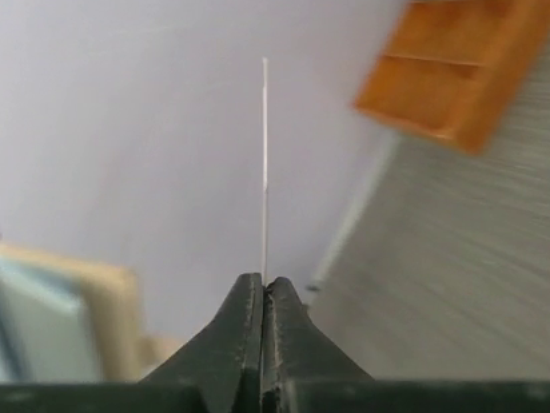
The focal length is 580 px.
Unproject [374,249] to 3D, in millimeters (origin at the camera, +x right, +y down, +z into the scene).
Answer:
(124, 54, 722)

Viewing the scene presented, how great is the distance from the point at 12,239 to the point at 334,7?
541mm

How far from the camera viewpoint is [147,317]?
2.791ft

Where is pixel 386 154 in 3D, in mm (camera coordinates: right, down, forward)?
(152, -71, 789)

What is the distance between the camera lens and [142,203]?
0.803 metres

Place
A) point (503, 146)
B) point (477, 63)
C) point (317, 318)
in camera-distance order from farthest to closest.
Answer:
1. point (317, 318)
2. point (477, 63)
3. point (503, 146)

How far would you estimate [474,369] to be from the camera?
1.673 feet

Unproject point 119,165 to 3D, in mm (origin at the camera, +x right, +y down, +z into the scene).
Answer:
(-210, -56, 780)

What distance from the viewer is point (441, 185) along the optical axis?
2.154ft

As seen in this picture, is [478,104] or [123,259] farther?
[123,259]

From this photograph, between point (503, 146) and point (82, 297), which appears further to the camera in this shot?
point (503, 146)

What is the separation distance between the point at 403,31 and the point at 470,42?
16.9 centimetres

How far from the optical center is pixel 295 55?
2.675ft

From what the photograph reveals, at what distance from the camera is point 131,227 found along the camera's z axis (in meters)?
0.808

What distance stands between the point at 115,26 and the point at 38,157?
19.5 cm

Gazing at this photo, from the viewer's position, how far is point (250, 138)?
2.712ft

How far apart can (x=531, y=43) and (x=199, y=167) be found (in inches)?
17.54

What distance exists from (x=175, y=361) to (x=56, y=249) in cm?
74.8

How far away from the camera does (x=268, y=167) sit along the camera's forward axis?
85.0 centimetres

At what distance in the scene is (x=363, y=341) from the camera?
0.657 metres

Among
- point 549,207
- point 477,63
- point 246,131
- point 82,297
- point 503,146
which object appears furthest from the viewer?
point 246,131

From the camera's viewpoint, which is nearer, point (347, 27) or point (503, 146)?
point (503, 146)

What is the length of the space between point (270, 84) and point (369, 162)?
19.9cm
